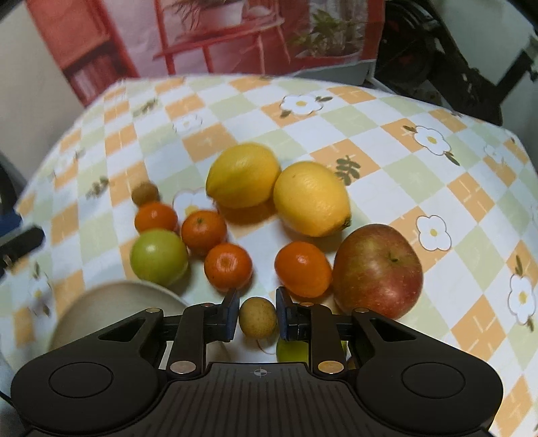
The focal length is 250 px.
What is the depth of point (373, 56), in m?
0.876
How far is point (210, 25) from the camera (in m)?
0.575
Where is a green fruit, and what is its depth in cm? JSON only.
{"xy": [159, 257], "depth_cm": 17.7}
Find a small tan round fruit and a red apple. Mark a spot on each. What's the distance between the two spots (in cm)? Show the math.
Small tan round fruit: at (256, 311), depth ≈ 13.1 cm
Red apple: at (378, 275), depth ≈ 13.1 cm
Offset across the image ≈ 7.2 cm
Depth offset = 13.1 − 13.1 = 0.0 cm
Total distance = √(offset across the image² + depth offset²) = √(7.2² + 0.0²) = 7.2 cm
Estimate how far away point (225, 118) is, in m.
0.305
